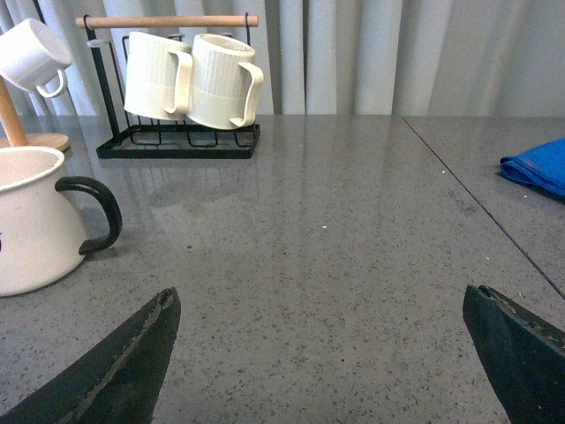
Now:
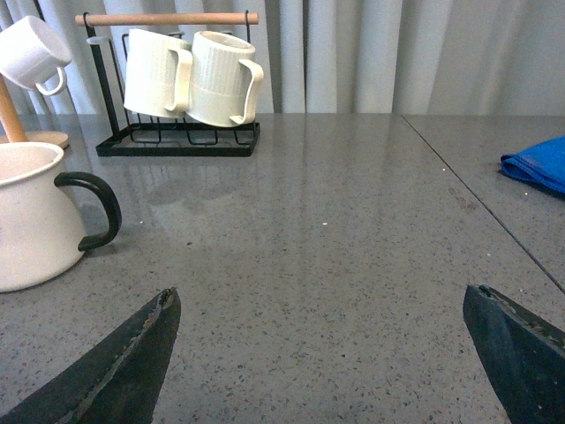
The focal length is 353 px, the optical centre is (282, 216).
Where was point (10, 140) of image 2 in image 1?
[10, 144]
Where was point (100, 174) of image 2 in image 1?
[100, 177]
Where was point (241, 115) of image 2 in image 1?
[241, 117]
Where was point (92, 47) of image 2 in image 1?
[92, 49]
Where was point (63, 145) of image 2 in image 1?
[63, 147]
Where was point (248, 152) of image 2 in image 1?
[248, 154]
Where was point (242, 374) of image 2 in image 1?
[242, 378]
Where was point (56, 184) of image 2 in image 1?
[56, 188]
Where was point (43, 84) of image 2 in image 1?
[44, 86]
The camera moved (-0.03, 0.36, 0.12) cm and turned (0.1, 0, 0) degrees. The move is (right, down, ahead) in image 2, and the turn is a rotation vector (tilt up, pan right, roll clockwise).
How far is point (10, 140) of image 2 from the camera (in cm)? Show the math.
In image 1: (10, 144)
Lens distortion: small
With the camera's turn undone = (10, 144) rotated by (-0.1, 0, 0) degrees = (10, 145)
Shift in y = 145 − 140 = 5 px, too small to triangulate
Depth ≈ 52.6 cm
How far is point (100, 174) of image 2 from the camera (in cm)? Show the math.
In image 1: (100, 177)
Lens distortion: small
With the camera's turn undone = (100, 177) rotated by (-0.1, 0, 0) degrees = (100, 178)
Shift in y = 178 − 174 = 4 px, too small to triangulate
Depth ≈ 44.9 cm
